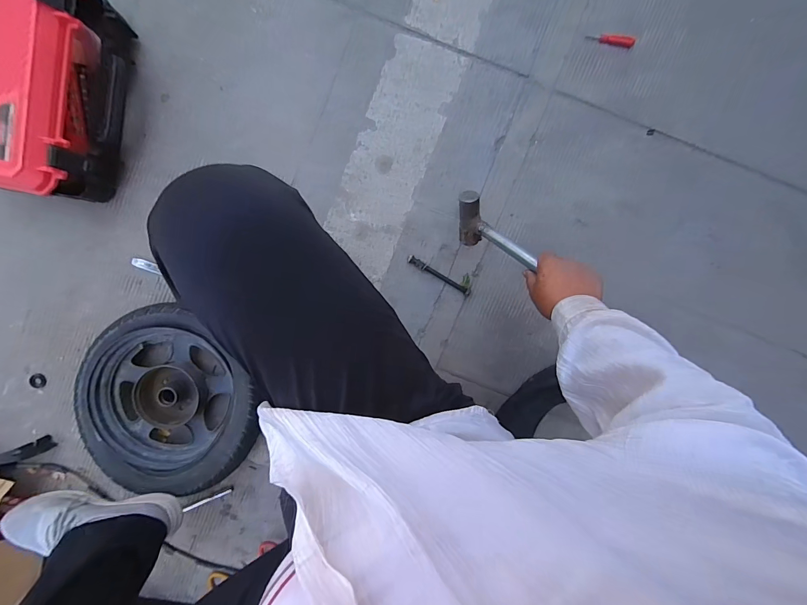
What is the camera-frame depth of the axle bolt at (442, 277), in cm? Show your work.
Edge pixels: (407, 257), (469, 292)
Physical size parallel to the image plane ≈ 14.3 cm
Size in pixels = √((469 − 407)² + (292 − 257)²) = 71 px
Focal length ≈ 350 px
Distance = focal length × physical size / size in pixels = 350 × 14.3 / 71 = 70.5 cm
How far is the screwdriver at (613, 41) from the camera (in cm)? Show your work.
Edge pixels: (584, 36), (635, 44)
Physical size parallel to the image plane ≈ 9.9 cm
Size in pixels = √((635 − 584)² + (44 − 36)²) = 52 px
Distance = focal length × physical size / size in pixels = 350 × 9.9 / 52 = 66.6 cm
